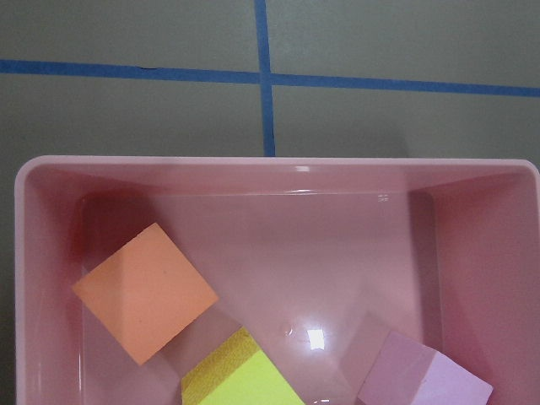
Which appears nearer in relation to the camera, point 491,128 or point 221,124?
point 221,124

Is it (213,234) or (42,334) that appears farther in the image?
(213,234)

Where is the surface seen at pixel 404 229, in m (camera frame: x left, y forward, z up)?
(-0.123, 0.357, -0.023)

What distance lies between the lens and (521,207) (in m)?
0.286

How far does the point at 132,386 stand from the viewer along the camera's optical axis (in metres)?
0.288

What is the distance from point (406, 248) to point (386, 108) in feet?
0.427

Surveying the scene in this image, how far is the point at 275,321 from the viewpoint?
1.050ft

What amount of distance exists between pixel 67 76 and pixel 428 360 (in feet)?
1.130

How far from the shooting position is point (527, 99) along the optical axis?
16.05 inches

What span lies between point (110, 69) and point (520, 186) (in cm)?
32.0

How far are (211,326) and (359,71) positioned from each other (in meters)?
0.258

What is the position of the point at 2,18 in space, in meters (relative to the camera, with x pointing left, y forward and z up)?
(0.196, 0.285, 0.136)

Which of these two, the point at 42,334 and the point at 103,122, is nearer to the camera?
the point at 42,334

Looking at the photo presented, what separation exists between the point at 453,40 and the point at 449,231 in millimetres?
191

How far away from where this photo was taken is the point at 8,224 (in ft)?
0.909

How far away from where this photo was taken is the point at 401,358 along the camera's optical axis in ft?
1.047

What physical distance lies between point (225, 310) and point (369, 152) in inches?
7.37

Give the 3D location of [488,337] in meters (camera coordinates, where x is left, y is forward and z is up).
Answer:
(-0.177, 0.316, -0.108)

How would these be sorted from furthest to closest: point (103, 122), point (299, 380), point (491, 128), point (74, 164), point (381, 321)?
1. point (491, 128)
2. point (381, 321)
3. point (299, 380)
4. point (103, 122)
5. point (74, 164)

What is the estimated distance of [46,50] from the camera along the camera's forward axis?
29.1 centimetres

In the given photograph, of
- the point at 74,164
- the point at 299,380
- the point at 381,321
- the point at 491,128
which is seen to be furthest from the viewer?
the point at 491,128

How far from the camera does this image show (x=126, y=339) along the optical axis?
23.7cm

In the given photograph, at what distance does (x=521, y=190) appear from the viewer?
28.6 centimetres
